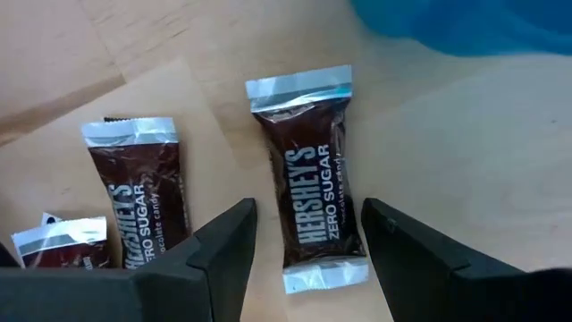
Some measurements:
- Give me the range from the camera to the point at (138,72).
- 9.5 centimeters
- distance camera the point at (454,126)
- 9.8 centimeters
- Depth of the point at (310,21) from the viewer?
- 8.9 centimeters
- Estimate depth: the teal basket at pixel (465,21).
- 8.6 centimeters
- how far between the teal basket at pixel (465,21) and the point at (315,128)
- 5.6 centimeters
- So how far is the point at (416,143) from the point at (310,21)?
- 5.4 centimeters
